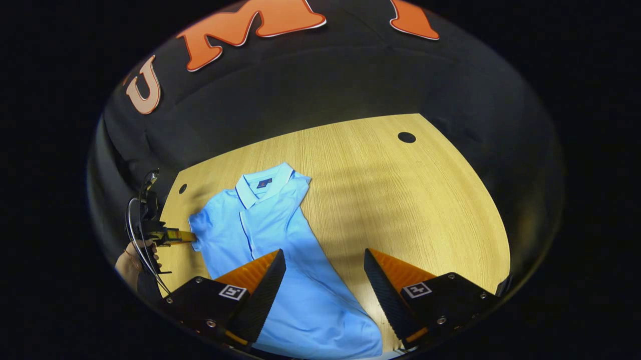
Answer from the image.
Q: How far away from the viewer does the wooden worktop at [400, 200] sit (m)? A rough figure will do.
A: About 0.29 metres.
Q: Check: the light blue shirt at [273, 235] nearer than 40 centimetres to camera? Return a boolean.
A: True
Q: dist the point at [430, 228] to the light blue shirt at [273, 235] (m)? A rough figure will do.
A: About 0.31 metres, straight-line.
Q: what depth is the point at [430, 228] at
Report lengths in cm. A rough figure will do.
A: 24 centimetres from the camera.
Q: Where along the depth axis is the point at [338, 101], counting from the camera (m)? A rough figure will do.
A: I'd estimate 0.42 metres.
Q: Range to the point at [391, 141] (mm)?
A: Somewhere near 404 millimetres.
